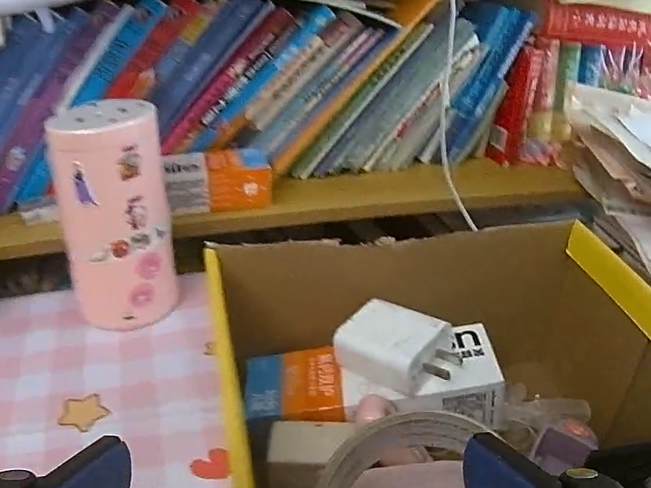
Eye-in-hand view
Seen from the reverse side of a transparent slide of this photo, which side of the pink cylinder at pixel x=103, y=147 is the white charger on: right or left?
left
If the pink cylinder at pixel x=103, y=147 and the white charger were packed into a tray keeping their left-to-right order from the photo, which end would the pink cylinder at pixel x=103, y=147 go in, right or left?
left
